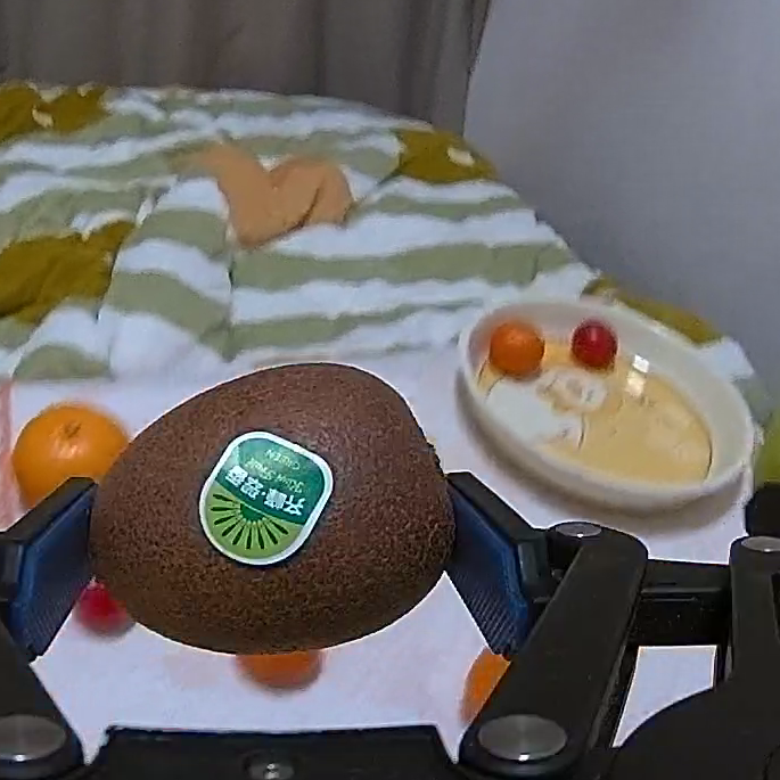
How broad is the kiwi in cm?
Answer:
5.9
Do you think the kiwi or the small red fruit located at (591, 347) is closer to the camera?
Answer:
kiwi
